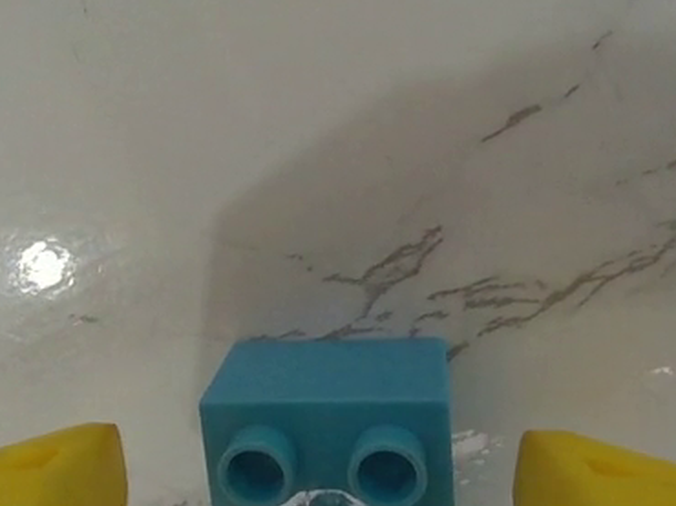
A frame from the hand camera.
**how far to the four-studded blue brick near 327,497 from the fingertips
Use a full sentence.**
The separation between the fingertips and the four-studded blue brick near 327,497 measures 0.5 cm.

